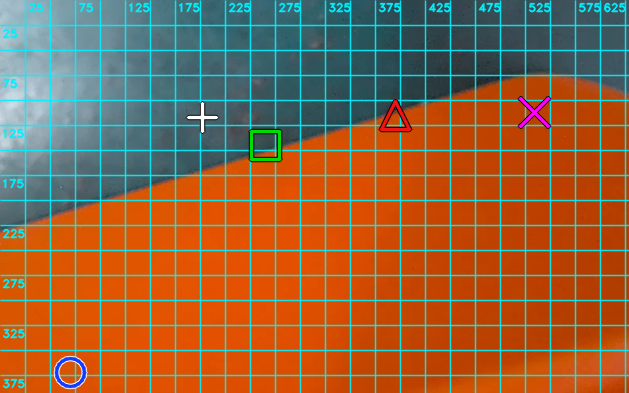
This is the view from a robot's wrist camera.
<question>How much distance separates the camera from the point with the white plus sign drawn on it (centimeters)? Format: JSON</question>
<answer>{"estimate_cm": 8.9}</answer>
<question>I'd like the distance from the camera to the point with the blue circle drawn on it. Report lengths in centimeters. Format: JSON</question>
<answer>{"estimate_cm": 4.9}</answer>
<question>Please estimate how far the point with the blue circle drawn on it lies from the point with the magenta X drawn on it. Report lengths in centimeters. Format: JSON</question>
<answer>{"estimate_cm": 6.7}</answer>
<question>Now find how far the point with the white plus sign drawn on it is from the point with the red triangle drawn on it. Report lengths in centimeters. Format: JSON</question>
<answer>{"estimate_cm": 3.2}</answer>
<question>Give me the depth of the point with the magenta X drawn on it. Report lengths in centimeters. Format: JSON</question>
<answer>{"estimate_cm": 8.2}</answer>
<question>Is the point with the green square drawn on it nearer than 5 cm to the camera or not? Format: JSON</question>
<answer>{"estimate": false}</answer>
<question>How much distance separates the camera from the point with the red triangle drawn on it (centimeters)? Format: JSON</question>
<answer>{"estimate_cm": 9.4}</answer>
